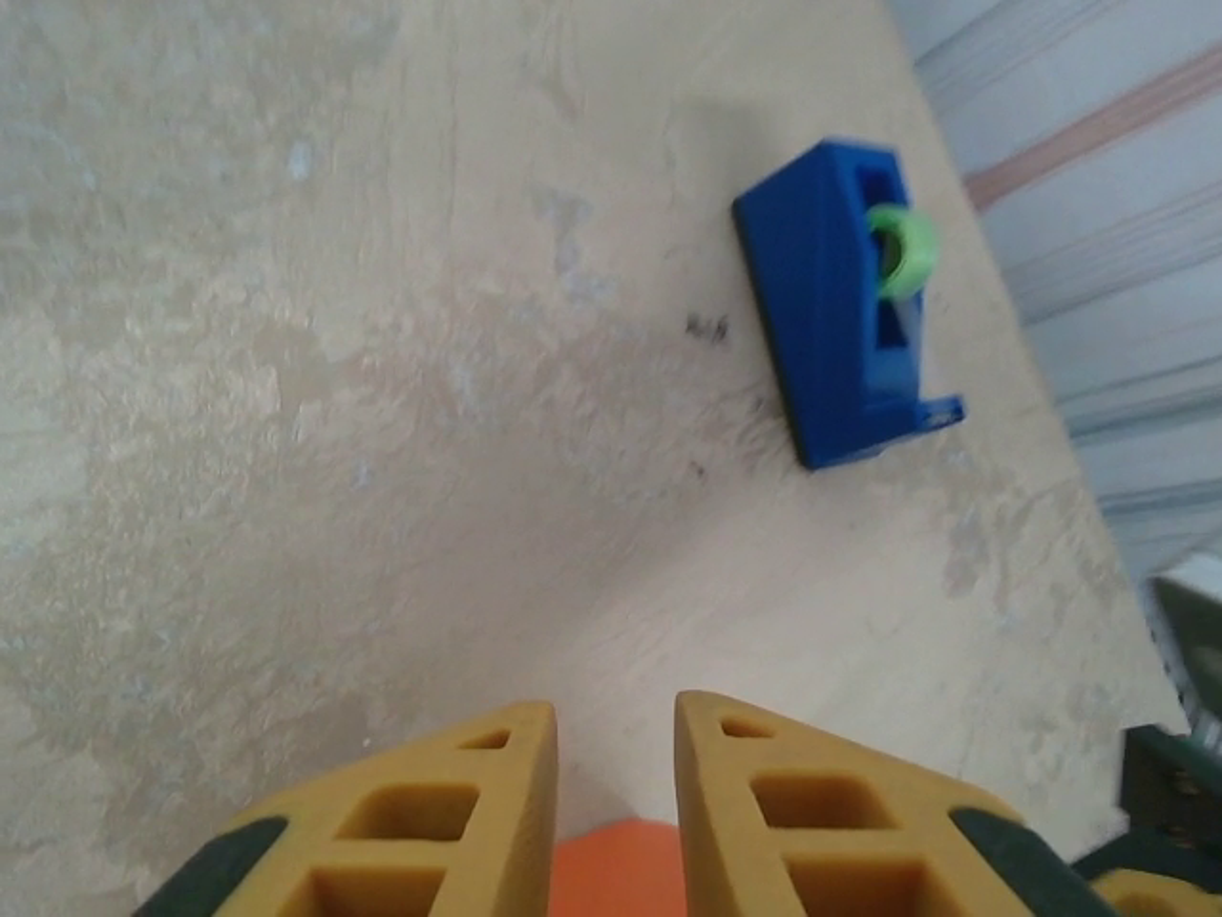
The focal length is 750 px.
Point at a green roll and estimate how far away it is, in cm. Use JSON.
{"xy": [915, 253], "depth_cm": 34.9}
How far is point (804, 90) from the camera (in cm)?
46.7
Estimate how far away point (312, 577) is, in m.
0.244
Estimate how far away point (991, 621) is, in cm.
45.7
